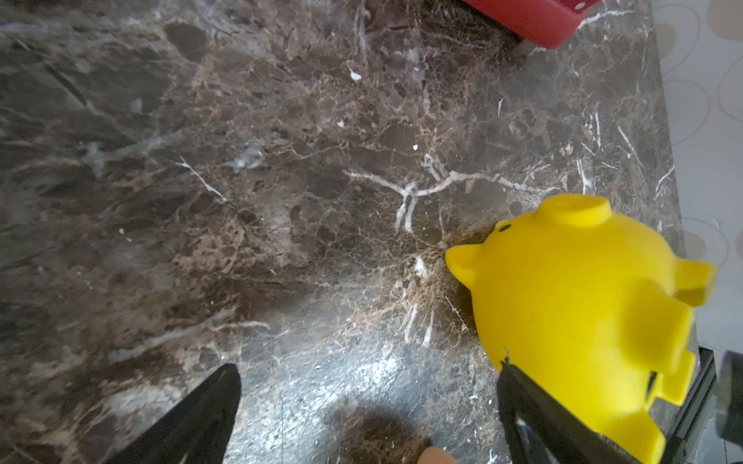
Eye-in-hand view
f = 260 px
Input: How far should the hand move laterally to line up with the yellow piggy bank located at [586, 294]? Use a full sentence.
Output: The lateral offset of the yellow piggy bank located at [586, 294] from the gripper fingertips is 9.5 centimeters right.
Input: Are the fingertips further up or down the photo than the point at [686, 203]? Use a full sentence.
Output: In the photo, the fingertips appear further down.
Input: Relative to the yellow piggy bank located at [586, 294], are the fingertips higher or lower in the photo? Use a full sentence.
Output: In the photo, the fingertips appear lower than the yellow piggy bank located at [586, 294].
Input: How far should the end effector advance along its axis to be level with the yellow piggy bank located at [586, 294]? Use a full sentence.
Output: Counting only the direction the gripper points, the yellow piggy bank located at [586, 294] is ahead of the jaw tips by 2.7 centimeters.
